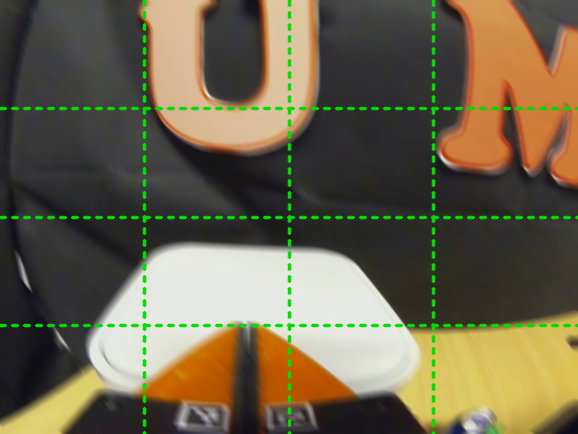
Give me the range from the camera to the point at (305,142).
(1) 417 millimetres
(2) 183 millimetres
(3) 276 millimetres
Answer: (1) 417 millimetres
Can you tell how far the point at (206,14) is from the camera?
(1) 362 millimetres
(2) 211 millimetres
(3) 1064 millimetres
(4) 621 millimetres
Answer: (1) 362 millimetres
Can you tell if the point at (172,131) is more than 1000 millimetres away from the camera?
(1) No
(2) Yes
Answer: (1) No
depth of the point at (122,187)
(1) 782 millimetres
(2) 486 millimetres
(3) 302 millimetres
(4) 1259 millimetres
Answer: (2) 486 millimetres
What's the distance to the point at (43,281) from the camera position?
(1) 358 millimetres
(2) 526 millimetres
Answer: (2) 526 millimetres
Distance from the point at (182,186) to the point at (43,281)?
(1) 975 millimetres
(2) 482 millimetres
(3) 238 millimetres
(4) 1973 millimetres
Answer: (2) 482 millimetres
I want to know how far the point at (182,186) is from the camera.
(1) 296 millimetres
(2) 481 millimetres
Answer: (2) 481 millimetres
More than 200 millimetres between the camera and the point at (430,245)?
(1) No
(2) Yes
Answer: (2) Yes
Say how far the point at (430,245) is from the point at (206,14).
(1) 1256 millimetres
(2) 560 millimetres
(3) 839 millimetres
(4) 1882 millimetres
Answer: (2) 560 millimetres
